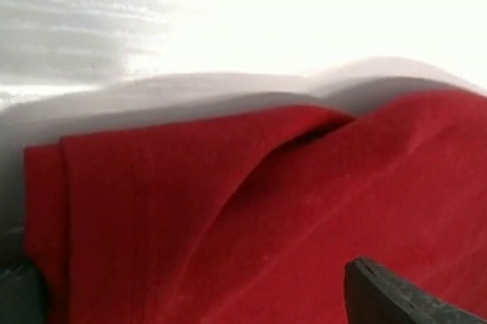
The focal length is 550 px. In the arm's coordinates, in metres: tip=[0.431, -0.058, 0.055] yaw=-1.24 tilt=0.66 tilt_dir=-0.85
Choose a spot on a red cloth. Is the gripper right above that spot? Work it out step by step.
Red cloth: pixel (197, 241)
Going straight down, the gripper lands at: (174, 230)
Offset right in the picture ~ 0.007 m
Offset up in the picture ~ -0.007 m
Picture right, in the arm's axes = (cos(yaw), sin(yaw)) = (cos(-1.24), sin(-1.24)) = (0.325, -0.946)
Picture up, in the arm's axes = (-sin(yaw), cos(yaw)) = (0.946, 0.325)
Move = offset right * picture right + offset up * picture up = 0.007 * (0.325, -0.946) + (-0.007) * (0.946, 0.325) = (-0.004, -0.009) m
Target = tip + move = (0.431, -0.058) + (-0.004, -0.009) = (0.427, -0.067) m
Length of the move = sqrt((-0.004)**2 + (-0.009)**2) = 0.010 m
Lined up (within 0.02 m)? 0.010 < 0.02, so yes
